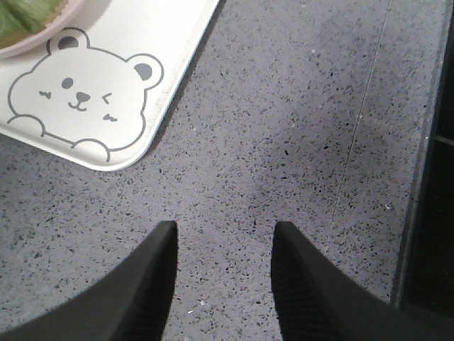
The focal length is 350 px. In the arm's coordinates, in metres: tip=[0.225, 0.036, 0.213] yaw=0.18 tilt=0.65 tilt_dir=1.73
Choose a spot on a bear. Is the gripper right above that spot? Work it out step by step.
Bear: at (84, 92)
Where the gripper would land: (218, 251)
Gap right in the picture ≈ -0.113 m
Gap up in the picture ≈ 0.126 m
Picture right, in the arm's axes = (cos(yaw), sin(yaw)) = (cos(0.18), sin(0.18)) = (0.984, 0.179)
Picture up, in the arm's axes = (-sin(yaw), cos(yaw)) = (-0.179, 0.984)
Move = gap right * picture right + gap up * picture up = -0.113 * (0.984, 0.179) + 0.126 * (-0.179, 0.984) = (-0.134, 0.104) m
New position = tip + move = (0.225, 0.036) + (-0.134, 0.104) = (0.091, 0.140) m
Distance to move = sqrt((-0.134)^2 + 0.104^2) = 0.170 m
Lined up (within 0.02 m)? 0.170 >= 0.02, so no
